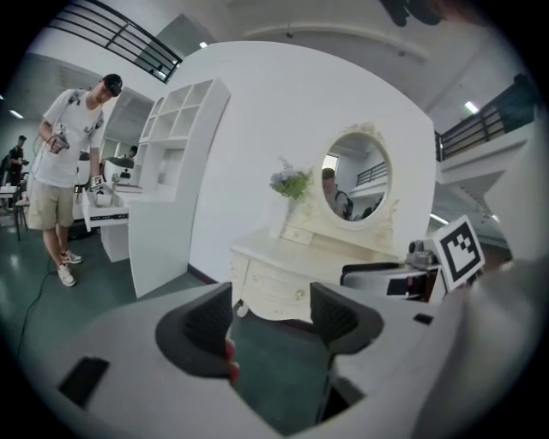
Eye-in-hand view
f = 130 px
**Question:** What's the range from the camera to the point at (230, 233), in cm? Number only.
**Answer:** 103.2

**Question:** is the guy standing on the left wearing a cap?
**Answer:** Yes, he's wearing a dark cap.

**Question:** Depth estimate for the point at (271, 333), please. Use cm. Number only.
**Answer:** 79.7

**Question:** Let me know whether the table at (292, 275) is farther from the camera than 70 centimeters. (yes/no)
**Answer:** No.

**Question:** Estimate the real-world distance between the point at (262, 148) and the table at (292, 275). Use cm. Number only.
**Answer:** 89.2

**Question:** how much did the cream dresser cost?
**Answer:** Can't tell the dresser's price from a photo.

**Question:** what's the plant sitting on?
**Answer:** The plant is in a white vase on the cream vanity, to the left of the mirror.

